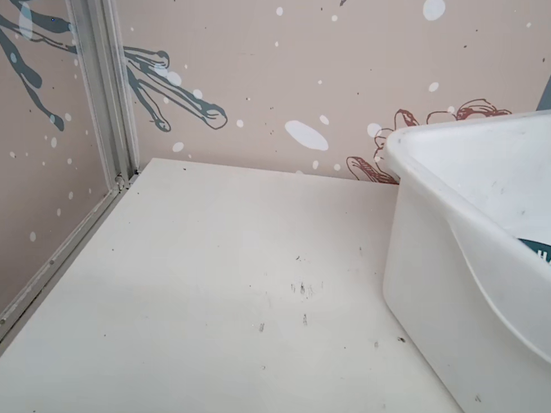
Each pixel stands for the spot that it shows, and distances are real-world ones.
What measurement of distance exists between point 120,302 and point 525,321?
305 mm

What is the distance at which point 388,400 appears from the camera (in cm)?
27.7

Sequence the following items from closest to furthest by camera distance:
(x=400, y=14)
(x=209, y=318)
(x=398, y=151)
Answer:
(x=398, y=151)
(x=209, y=318)
(x=400, y=14)

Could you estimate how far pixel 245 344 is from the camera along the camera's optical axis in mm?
309

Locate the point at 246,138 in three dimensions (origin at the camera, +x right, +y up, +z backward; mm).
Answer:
(-43, 89, -547)

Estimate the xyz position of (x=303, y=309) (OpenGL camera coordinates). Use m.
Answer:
(0.025, -0.089, -0.343)

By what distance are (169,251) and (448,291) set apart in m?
0.269

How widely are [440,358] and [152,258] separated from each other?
0.909 ft

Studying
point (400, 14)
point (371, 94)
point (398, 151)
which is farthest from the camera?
point (371, 94)

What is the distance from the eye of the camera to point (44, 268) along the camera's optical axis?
43.3cm

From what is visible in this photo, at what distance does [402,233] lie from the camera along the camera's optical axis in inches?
11.61

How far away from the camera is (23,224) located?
1.300 feet

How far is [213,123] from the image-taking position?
0.542m

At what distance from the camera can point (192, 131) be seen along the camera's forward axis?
55.1 cm

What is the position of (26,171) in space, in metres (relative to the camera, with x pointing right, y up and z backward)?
(-0.267, 0.034, -0.396)

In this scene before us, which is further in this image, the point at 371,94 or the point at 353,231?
the point at 371,94

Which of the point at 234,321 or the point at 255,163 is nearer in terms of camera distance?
the point at 234,321

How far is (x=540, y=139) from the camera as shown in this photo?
354 mm

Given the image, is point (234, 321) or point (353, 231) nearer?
point (234, 321)

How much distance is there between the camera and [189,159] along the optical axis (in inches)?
22.54

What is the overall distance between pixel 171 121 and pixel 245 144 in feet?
0.359

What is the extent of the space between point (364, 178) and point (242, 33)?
0.245m

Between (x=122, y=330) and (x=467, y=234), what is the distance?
0.884 ft
